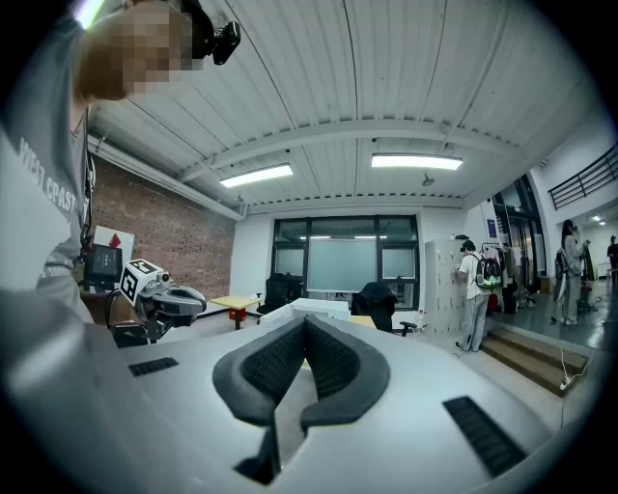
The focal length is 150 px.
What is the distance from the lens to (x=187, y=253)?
261.0 cm

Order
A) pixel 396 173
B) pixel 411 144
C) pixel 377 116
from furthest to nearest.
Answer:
pixel 396 173
pixel 411 144
pixel 377 116

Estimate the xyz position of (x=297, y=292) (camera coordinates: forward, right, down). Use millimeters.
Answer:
(3643, -191, 1251)

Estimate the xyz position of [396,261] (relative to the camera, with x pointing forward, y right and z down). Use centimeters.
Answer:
(310.1, 214.8, 41.6)

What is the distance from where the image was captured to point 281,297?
3114 mm

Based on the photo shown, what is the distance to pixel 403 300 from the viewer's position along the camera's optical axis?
9.742ft

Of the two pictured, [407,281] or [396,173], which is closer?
[396,173]

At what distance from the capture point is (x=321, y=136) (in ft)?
4.672

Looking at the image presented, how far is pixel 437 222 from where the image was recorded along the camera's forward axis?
2634 millimetres

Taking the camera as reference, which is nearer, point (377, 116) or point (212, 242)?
point (377, 116)

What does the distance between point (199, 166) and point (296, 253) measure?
2.884 m

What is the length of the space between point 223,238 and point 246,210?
3.280 ft

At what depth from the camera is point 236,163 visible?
216.1cm

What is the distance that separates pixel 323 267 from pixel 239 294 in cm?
235.5

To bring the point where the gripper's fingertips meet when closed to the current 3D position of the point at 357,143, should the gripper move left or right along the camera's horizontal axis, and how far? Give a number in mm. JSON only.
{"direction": "right", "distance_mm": 720}

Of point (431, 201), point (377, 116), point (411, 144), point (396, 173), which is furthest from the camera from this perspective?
point (431, 201)

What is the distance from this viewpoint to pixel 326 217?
149.53 inches

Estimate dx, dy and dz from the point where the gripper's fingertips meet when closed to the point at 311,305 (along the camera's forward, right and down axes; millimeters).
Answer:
(998, 55, 432)

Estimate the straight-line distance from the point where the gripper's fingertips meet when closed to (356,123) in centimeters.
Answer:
195.8

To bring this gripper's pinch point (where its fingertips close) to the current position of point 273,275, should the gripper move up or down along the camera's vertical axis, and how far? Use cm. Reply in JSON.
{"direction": "down", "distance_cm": 68.6}

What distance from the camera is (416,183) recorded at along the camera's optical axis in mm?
2375

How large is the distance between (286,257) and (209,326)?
2.459 metres

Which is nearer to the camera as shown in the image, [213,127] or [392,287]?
[213,127]

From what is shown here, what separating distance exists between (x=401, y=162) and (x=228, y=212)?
144.83 inches

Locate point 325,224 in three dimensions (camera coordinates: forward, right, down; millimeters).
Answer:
(3784, 541, -528)

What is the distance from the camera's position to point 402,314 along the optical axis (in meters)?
2.779

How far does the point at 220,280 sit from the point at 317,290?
2538mm
